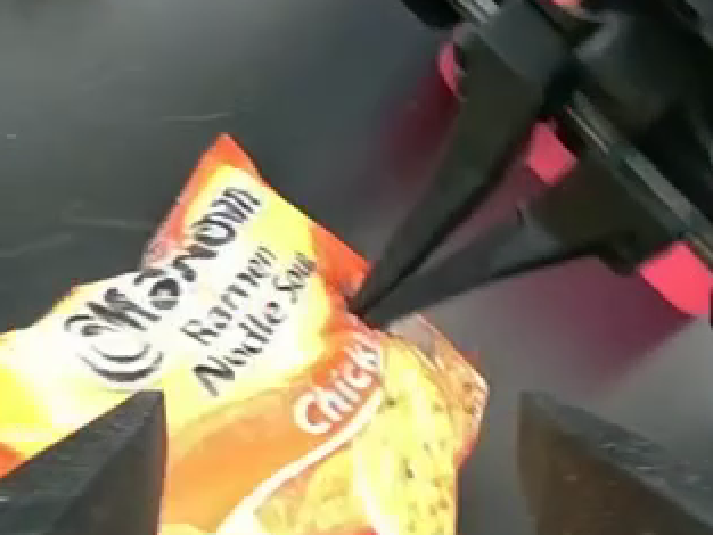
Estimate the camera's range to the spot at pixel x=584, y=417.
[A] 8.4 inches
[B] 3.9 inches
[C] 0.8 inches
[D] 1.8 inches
B
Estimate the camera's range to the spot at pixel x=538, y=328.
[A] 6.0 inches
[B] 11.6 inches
B
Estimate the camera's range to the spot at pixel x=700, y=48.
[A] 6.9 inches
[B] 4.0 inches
A
